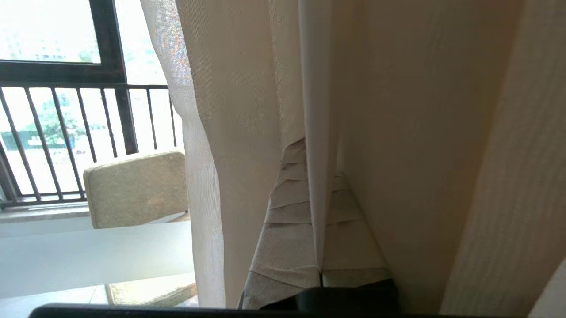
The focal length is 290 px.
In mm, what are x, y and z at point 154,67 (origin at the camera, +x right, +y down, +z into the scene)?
(-767, -569, 1635)

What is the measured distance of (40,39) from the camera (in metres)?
1.46

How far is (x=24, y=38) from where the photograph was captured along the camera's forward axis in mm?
1447

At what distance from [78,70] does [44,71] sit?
161 mm

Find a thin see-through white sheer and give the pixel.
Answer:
(194, 177)

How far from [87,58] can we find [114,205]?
0.85 metres

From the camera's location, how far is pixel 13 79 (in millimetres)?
1482

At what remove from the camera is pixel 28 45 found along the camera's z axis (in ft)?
4.80

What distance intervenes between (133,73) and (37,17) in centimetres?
49.1

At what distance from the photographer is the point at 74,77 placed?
155.2 cm

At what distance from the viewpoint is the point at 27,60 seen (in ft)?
4.85

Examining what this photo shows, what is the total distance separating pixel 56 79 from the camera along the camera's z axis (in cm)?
153.4

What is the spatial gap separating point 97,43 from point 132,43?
7.13 inches

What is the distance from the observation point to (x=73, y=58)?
1.54m

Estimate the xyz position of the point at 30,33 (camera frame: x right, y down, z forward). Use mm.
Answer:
(-1328, -686, 1444)
